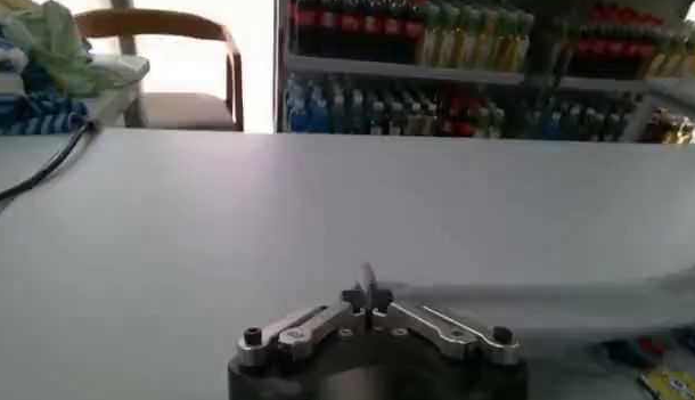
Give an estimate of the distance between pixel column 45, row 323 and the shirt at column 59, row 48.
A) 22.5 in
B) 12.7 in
A
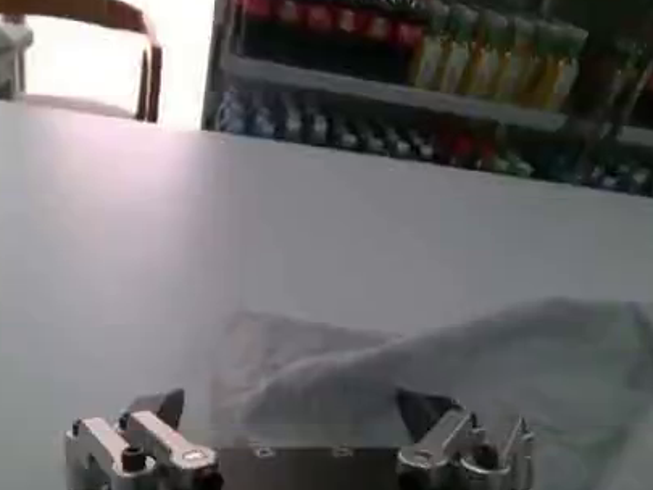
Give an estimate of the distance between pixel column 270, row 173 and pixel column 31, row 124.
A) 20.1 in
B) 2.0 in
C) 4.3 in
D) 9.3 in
D
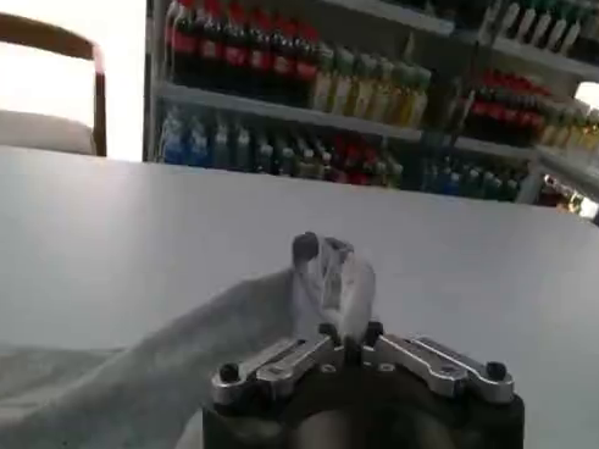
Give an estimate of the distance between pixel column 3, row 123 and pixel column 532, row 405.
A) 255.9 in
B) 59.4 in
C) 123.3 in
B
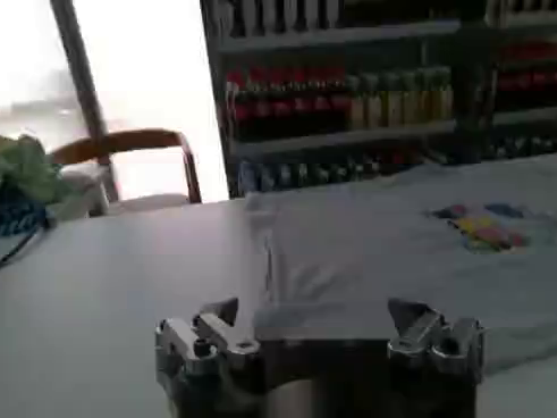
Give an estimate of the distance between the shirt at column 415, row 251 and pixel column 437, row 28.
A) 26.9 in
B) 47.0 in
B
